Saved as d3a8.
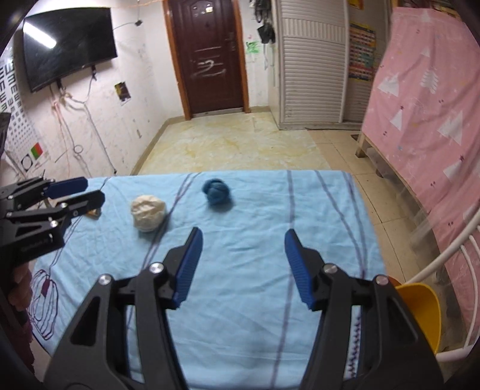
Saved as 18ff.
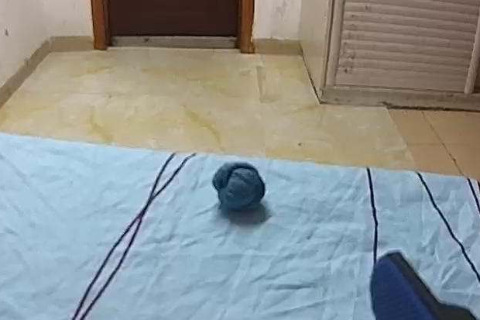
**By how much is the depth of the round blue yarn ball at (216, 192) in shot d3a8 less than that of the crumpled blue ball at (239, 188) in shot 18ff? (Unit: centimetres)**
8.8

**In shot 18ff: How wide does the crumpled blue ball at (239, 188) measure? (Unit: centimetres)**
3.2

